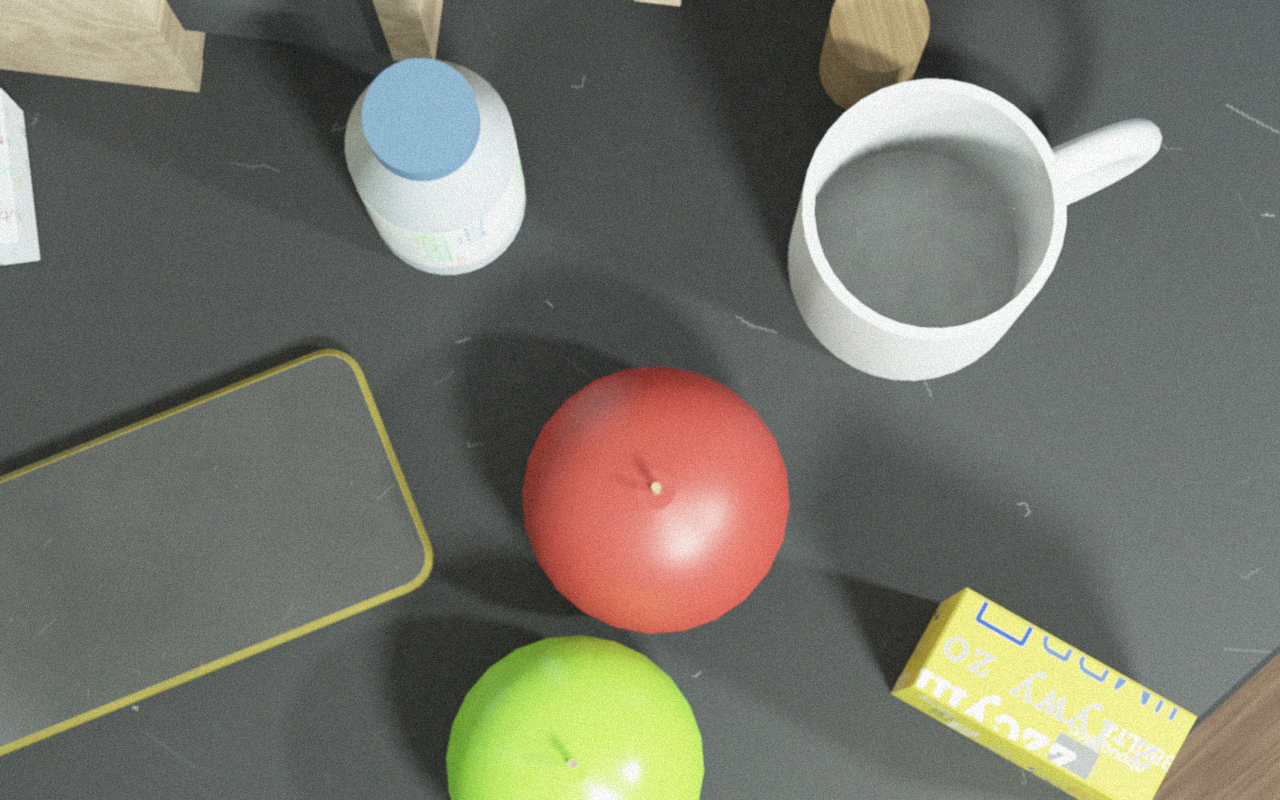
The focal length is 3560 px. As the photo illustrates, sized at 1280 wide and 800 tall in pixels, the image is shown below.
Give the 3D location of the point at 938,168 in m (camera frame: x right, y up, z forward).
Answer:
(0.087, 0.068, 1.042)

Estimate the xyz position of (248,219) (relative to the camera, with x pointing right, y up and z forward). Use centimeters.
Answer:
(-11.5, 5.3, 104.5)

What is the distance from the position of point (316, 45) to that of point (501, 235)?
0.271 ft

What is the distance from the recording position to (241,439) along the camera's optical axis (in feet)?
3.38

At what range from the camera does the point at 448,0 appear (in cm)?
105.2

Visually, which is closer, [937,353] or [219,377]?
[937,353]

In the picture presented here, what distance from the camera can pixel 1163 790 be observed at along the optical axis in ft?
5.98

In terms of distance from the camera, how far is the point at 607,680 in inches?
38.29

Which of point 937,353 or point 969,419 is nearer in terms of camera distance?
point 937,353

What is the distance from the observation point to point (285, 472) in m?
1.03

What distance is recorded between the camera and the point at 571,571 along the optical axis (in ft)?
3.21

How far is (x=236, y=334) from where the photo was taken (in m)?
1.04

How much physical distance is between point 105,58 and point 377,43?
78 mm

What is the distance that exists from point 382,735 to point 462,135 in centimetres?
20.3

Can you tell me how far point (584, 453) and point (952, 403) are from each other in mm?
125

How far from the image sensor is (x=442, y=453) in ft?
3.40

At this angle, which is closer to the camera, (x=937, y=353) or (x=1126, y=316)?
(x=937, y=353)
